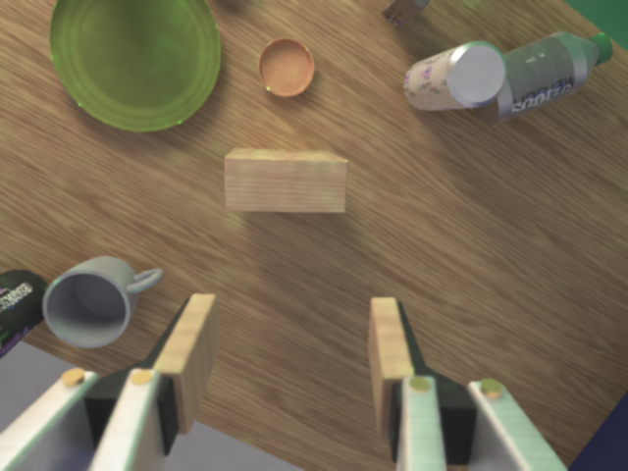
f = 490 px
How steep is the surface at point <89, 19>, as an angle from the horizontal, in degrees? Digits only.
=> 2
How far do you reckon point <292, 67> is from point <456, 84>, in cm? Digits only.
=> 18.5
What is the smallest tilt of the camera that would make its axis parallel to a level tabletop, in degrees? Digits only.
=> 76
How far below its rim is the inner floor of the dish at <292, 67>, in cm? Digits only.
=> 0.9
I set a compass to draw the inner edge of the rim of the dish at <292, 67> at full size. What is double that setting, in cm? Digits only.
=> 5.5
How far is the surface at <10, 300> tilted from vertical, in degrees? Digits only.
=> 0
